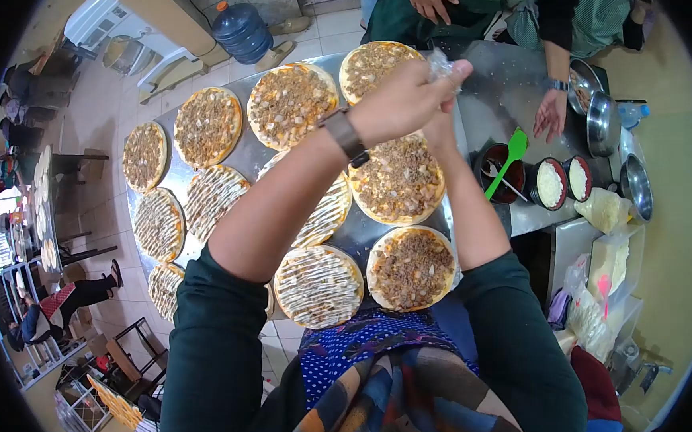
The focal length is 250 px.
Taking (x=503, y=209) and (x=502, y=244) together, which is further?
(x=503, y=209)

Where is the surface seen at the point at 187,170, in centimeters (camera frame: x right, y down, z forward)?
(-39.8, -11.2, 51.2)

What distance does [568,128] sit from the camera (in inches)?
20.67

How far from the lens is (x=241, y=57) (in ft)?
3.743

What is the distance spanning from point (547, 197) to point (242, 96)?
81.6 centimetres

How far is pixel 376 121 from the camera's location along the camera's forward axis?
18.1 centimetres

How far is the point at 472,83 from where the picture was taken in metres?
0.522

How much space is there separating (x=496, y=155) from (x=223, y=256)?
62.0 cm

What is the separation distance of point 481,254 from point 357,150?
23.9 cm

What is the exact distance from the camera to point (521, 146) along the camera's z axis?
45.4 centimetres

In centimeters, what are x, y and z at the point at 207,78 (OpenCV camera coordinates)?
(-91.8, -90.5, 122.7)

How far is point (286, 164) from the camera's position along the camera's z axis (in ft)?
0.636

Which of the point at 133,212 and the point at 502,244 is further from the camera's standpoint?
the point at 133,212

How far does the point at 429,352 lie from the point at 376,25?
769mm

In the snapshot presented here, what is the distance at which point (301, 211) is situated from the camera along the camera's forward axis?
0.208 meters

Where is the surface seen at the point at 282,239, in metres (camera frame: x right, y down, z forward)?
(-0.057, 0.021, 0.214)

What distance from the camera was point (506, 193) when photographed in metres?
0.509

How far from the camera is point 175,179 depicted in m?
0.518

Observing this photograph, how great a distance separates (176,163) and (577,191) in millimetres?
1117

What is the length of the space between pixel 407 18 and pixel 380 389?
0.740 metres
